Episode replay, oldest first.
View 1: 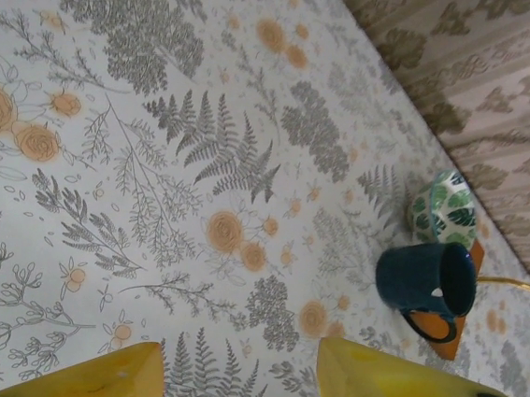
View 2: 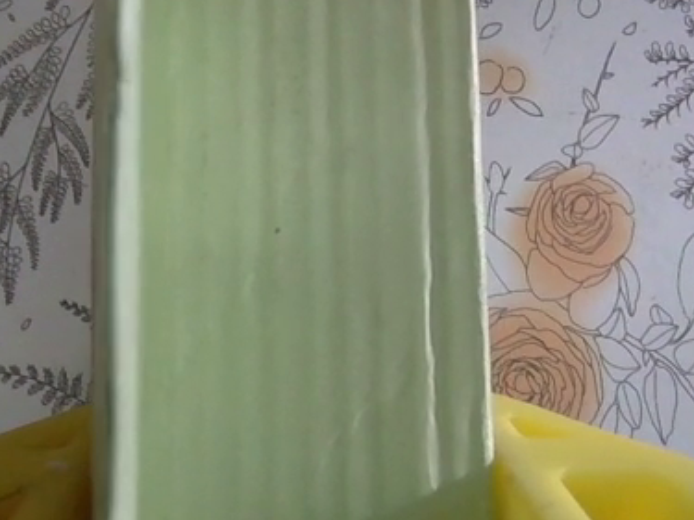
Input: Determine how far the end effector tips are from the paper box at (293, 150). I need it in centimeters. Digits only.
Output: 4.2
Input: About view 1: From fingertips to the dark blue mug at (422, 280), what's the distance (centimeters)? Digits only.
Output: 39.0
